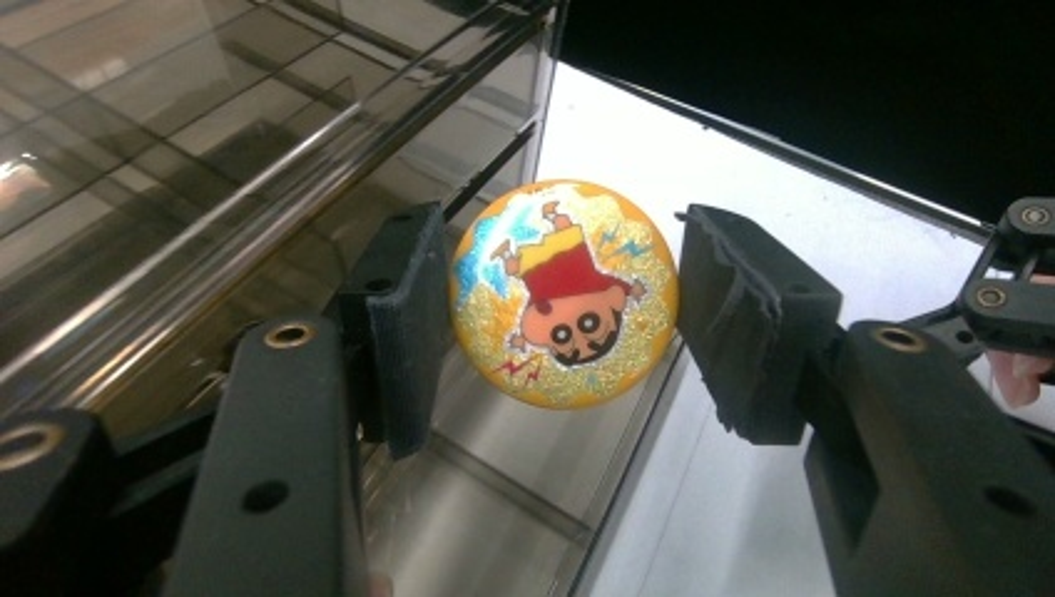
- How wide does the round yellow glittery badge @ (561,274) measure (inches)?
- 1.6 in
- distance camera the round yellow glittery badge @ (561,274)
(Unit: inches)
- 3.6 in
